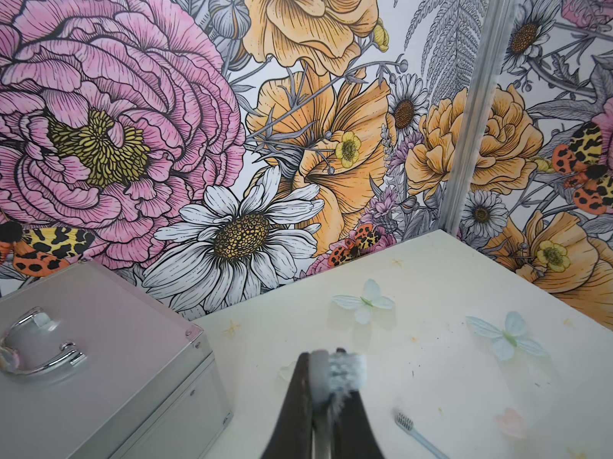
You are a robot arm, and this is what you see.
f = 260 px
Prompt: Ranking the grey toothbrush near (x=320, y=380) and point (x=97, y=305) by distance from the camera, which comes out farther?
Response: point (x=97, y=305)

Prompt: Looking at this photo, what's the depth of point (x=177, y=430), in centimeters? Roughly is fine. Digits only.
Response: 28

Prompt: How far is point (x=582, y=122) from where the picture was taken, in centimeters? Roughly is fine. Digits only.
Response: 42

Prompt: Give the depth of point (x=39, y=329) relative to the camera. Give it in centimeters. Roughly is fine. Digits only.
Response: 28

